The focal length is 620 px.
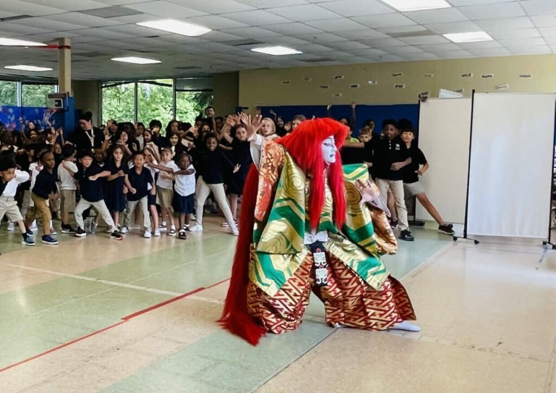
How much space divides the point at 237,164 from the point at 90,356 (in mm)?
4789

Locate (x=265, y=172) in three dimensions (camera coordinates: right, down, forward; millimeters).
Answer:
(-81, -149, 3902)

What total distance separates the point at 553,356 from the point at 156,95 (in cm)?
1518

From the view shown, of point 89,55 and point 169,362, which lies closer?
point 169,362

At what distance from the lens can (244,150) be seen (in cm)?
809

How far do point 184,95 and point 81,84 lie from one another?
3.88 m

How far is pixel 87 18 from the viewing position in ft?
28.4

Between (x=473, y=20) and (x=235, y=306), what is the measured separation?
5964mm

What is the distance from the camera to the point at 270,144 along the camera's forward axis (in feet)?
13.0

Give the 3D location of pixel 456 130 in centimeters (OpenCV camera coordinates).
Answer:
(239, -89, 827)

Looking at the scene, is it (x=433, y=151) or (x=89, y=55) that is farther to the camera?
(x=89, y=55)

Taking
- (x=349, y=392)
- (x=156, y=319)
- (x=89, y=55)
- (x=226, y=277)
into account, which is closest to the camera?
(x=349, y=392)

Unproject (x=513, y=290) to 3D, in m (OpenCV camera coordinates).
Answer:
(2.00, 0.80, 5.24)

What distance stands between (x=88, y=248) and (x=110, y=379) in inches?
144

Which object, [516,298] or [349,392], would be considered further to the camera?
[516,298]

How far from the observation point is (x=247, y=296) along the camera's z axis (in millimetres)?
4004

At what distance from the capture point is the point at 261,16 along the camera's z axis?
829 centimetres

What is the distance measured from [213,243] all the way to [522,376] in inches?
169

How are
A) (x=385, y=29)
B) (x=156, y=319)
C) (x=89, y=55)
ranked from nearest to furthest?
(x=156, y=319)
(x=385, y=29)
(x=89, y=55)

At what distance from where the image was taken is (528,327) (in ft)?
13.9

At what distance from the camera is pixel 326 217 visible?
3.89 metres

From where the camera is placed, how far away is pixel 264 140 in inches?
163

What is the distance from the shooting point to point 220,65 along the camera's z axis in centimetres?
1400
